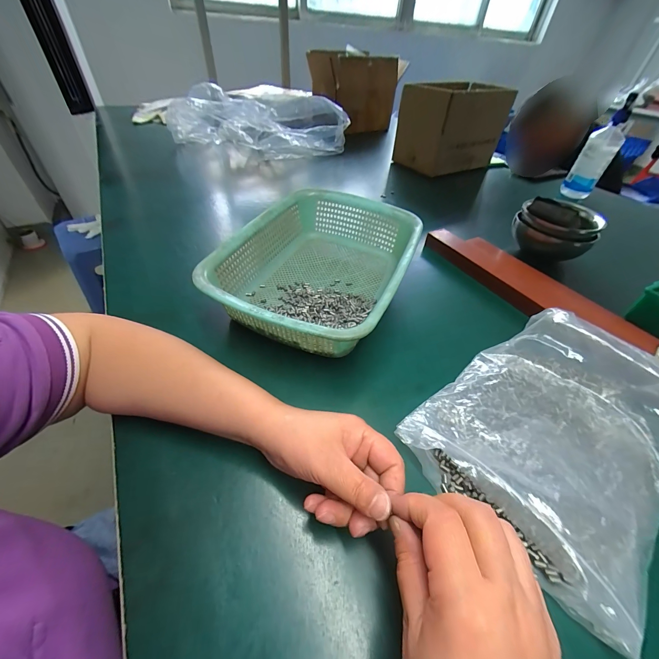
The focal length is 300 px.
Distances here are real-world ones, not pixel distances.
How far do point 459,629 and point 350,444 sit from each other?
11.1cm

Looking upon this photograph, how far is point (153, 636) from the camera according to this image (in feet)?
0.600

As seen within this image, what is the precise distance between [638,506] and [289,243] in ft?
1.631

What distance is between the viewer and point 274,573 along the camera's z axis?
20.9 cm

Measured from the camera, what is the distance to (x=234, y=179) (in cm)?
95.9

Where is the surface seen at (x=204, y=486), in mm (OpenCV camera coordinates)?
(-105, 132, 248)

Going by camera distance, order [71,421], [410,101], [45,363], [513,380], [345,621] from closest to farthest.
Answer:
[345,621]
[45,363]
[513,380]
[410,101]
[71,421]

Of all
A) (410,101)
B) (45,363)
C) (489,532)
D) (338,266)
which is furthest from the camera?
(410,101)

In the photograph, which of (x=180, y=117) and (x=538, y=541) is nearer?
(x=538, y=541)

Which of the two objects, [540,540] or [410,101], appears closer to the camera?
[540,540]

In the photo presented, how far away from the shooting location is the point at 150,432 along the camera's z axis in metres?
0.270

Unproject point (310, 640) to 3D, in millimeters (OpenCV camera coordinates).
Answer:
(-12, 197, 187)

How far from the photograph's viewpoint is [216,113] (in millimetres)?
869

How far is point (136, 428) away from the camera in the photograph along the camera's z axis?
27.0 cm

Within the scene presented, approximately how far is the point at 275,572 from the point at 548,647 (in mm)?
160

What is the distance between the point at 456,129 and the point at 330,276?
23.14 inches

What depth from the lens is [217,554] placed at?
21.4 cm

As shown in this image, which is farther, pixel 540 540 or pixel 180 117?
pixel 180 117

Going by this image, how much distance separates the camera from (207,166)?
3.147 feet

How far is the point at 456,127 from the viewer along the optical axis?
2.418 feet

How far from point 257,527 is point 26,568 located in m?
0.145

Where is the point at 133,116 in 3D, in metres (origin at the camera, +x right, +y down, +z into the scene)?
(-0.720, -0.780, 1.084)

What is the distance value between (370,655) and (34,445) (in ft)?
4.259
